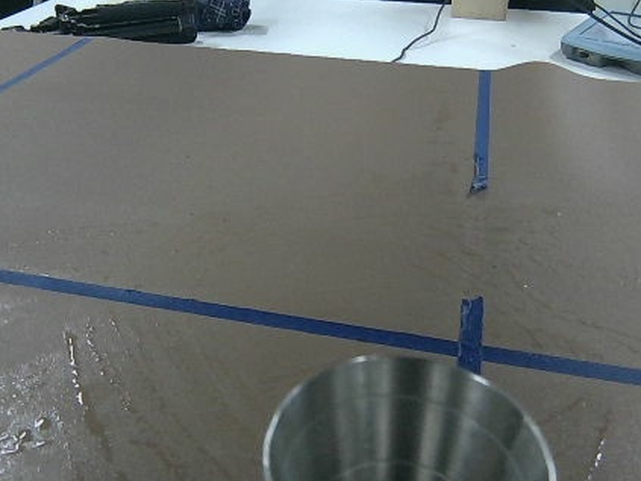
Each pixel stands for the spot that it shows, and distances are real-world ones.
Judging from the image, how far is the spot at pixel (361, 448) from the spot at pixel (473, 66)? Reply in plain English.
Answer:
The direct distance between the spot at pixel (361, 448) and the spot at pixel (473, 66) works out to 0.917 m.
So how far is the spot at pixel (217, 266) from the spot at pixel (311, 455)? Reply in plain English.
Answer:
The distance separating the spot at pixel (217, 266) and the spot at pixel (311, 455) is roughly 0.242 m.
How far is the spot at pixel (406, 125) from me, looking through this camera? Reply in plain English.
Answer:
The depth of the spot at pixel (406, 125) is 0.539 m.
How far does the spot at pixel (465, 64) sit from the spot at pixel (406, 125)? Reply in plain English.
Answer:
From the spot at pixel (406, 125) to the spot at pixel (465, 64) it is 0.496 m.
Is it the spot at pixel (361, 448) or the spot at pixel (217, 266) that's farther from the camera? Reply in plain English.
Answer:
Of the spot at pixel (361, 448) and the spot at pixel (217, 266), the more remote from the camera is the spot at pixel (217, 266).
